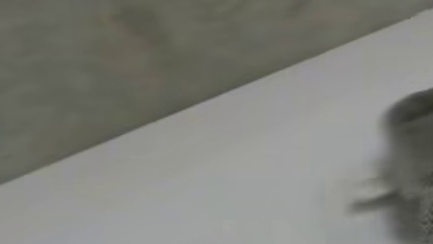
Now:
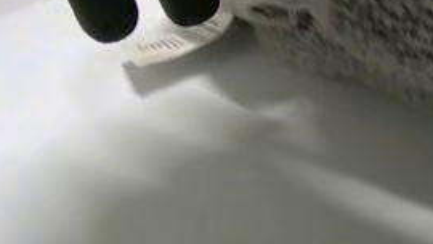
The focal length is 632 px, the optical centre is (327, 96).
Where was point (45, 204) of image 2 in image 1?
out of view
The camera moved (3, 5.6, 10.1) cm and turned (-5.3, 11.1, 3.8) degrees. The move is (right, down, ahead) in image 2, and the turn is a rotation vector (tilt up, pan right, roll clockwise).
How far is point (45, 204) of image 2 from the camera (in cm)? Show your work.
In image 1: out of view, so can't triangulate
Depth ≈ 24.8 cm
